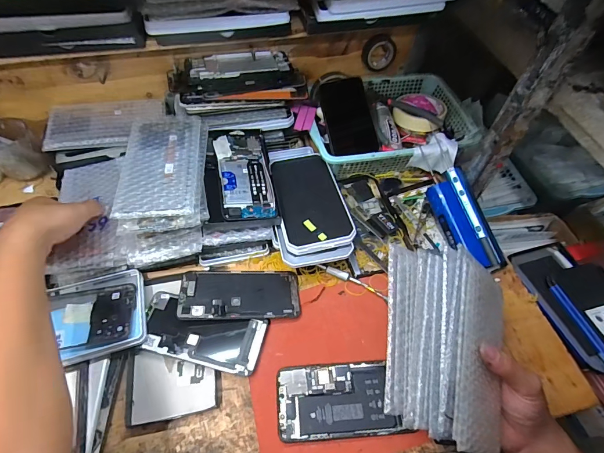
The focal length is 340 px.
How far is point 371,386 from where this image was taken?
40.1cm

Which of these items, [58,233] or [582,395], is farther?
[582,395]

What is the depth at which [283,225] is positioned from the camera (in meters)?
0.468

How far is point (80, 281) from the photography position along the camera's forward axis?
45.3 centimetres

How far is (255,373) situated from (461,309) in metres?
0.242

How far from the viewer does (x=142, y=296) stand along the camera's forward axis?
0.443 metres

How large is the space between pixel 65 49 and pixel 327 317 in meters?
0.462

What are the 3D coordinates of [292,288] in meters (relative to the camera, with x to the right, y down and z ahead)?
(-0.013, 0.084, 0.471)

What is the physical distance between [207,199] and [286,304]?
175 millimetres

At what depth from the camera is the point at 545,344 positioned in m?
0.439

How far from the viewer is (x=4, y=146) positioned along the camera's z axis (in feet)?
1.650

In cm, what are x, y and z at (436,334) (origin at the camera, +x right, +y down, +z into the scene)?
(13.2, 10.6, 33.8)

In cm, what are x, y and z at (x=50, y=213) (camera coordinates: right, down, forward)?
(-26.2, -1.4, 36.0)

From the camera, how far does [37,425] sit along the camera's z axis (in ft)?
0.799

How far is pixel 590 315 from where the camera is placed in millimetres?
466

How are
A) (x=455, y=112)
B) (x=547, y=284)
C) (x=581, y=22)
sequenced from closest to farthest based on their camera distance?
(x=581, y=22) → (x=547, y=284) → (x=455, y=112)

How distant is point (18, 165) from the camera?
0.527 metres

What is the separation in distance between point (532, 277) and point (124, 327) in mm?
554

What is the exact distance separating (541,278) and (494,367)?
0.800 ft

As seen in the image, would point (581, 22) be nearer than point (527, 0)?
Yes

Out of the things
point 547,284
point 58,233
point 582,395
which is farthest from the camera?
point 547,284

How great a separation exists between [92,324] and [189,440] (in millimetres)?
179
